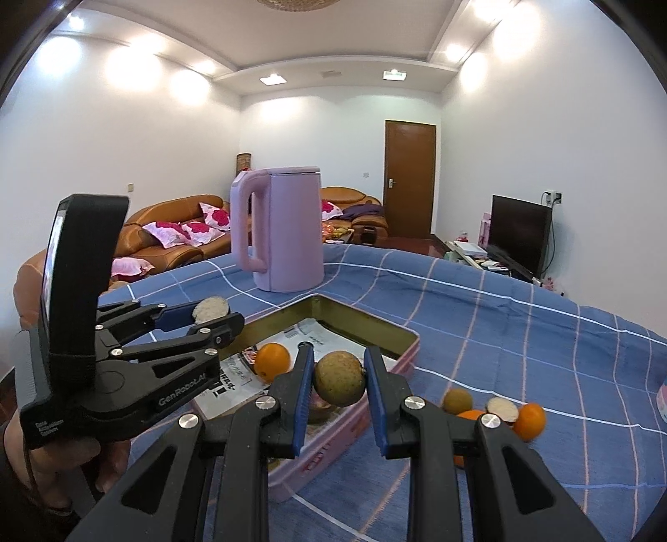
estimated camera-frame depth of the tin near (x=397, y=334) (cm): 26.0
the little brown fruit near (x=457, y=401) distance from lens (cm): 19.2
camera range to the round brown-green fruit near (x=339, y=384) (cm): 9.9
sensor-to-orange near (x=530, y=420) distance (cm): 14.9
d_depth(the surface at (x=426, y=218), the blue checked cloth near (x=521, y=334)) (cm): 387.5
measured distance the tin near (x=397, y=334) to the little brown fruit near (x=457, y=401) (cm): 9.6
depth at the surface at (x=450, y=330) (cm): 32.8
